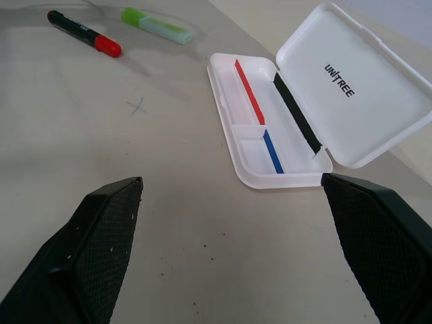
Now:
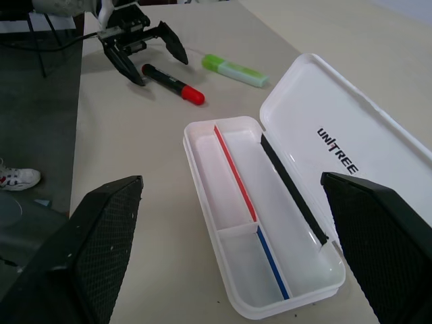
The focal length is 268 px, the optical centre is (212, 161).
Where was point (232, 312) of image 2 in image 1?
[237, 183]
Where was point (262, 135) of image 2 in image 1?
[277, 74]
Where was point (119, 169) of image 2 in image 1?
[149, 80]
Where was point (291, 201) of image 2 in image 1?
[294, 123]
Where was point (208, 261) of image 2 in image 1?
[221, 150]
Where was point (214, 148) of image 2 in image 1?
[233, 78]
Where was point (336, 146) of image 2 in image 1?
[339, 77]
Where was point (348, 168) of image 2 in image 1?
[346, 93]
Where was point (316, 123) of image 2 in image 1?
[324, 60]
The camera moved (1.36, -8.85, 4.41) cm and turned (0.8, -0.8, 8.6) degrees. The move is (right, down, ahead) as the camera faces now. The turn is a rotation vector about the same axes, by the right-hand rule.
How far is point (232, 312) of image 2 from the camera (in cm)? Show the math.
Match in image 1: (237, 183)
Lens distortion: small
Without the rotation = (237, 183) rotated by (-0.8, 0.8, -8.6) degrees = (244, 183)
Disparity in y = 183 − 312 = -129 px
Pixels from centre = 183 − 161 = 22 px
Depth = (focal length × move down − pixels from centre × move ahead) / disparity = (268 × (-8.85) − 22 × 4.41) / (-129) = (-2371.8 − 97.02) / (-129) = -2468.82 / (-129) = 19.1 cm
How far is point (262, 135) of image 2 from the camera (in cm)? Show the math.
Match in image 1: (277, 74)
Lens distortion: small
Without the rotation = (277, 74) rotated by (-0.8, 0.8, -8.6) degrees = (267, 69)
Disparity in y = 69 − 135 = -66 px
Pixels from centre = 69 − 161 = -92 px
Depth = (focal length × move down − pixels from centre × move ahead) / disparity = (268 × (-8.85) − (-92) × 4.41) / (-66) = (-2371.8 − (-405.72)) / (-66) = -1966.08 / (-66) = 29.8 cm
